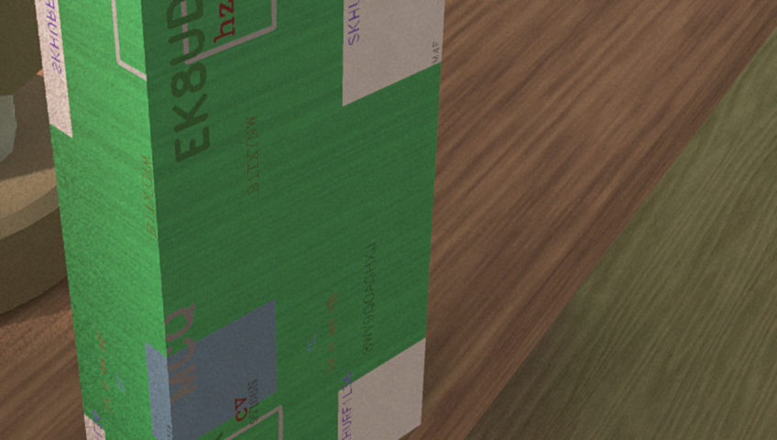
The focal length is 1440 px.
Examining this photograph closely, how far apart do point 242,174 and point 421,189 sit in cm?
6.6

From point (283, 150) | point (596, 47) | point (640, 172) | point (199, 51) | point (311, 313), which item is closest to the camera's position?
point (199, 51)

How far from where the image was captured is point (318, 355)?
1.204 ft

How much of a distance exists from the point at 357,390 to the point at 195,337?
0.232 ft

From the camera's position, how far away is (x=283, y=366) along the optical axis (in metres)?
0.36

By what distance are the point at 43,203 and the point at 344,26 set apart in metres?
0.17

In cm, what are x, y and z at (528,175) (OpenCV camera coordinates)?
(5.2, -1.7, 53.5)

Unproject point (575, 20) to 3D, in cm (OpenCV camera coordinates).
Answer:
(8.4, -8.9, 64.3)

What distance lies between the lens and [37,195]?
0.45 metres

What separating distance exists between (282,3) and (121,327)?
0.09 metres

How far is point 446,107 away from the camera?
575 mm

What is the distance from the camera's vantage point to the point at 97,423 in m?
0.37

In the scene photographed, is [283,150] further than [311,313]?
No

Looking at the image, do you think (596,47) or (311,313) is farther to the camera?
(596,47)

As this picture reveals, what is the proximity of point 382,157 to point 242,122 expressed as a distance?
51 mm

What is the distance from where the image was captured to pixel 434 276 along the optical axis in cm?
48.0

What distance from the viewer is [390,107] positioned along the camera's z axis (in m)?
0.34

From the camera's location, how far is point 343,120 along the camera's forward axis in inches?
13.16

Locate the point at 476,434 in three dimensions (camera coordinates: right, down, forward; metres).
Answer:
(0.108, 0.263, 1.756)

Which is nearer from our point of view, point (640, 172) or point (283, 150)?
point (283, 150)

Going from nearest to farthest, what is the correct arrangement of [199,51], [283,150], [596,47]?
[199,51], [283,150], [596,47]

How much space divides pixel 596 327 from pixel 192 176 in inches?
65.79

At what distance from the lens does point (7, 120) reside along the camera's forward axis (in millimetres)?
465
